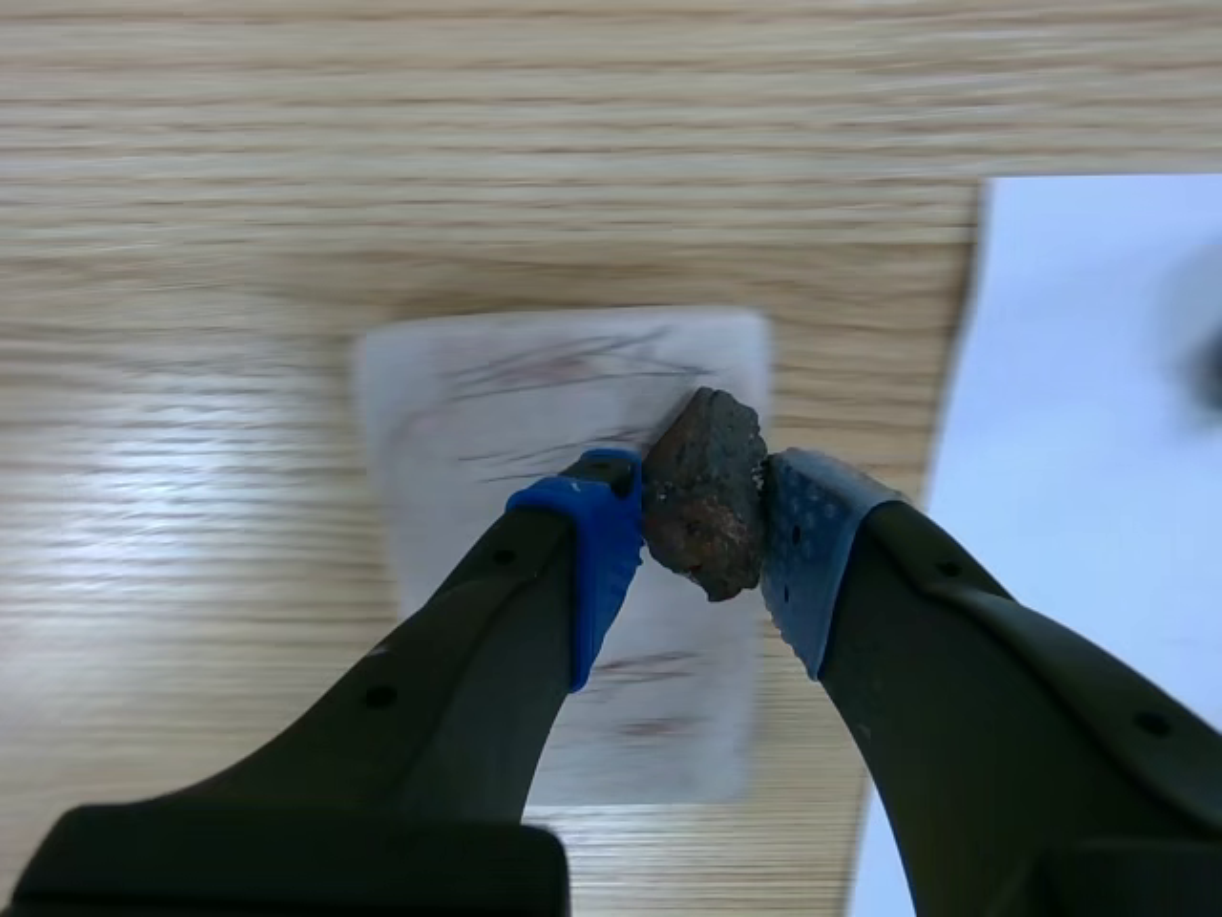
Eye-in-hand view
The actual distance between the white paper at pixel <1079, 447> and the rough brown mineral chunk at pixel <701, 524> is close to 6.6 cm.
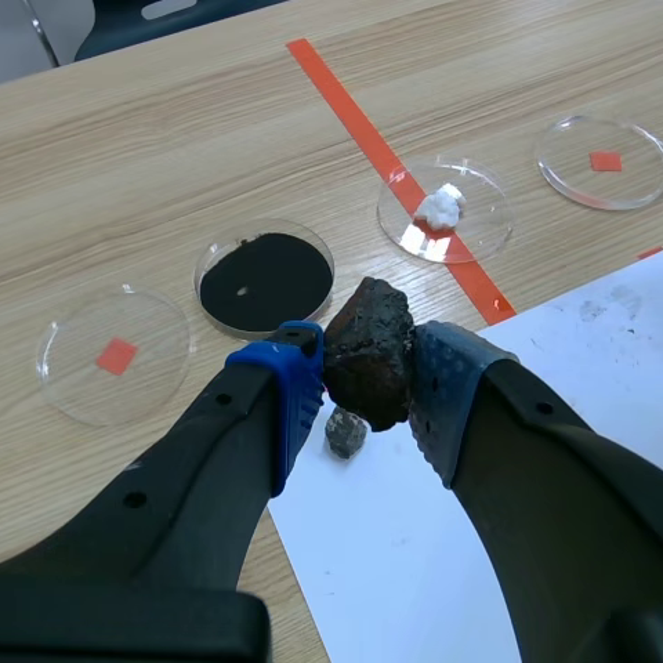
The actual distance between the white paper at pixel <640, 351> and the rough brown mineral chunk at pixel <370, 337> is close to 25.9 cm.
